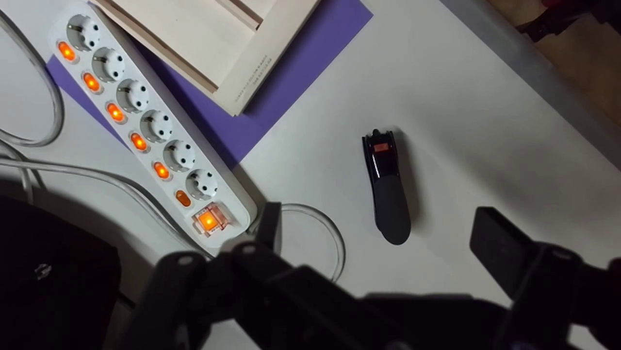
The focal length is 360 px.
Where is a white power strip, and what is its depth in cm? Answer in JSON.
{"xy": [95, 51], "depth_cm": 41.6}
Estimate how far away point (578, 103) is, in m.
0.401
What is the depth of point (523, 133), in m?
0.412
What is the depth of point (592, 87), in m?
0.400
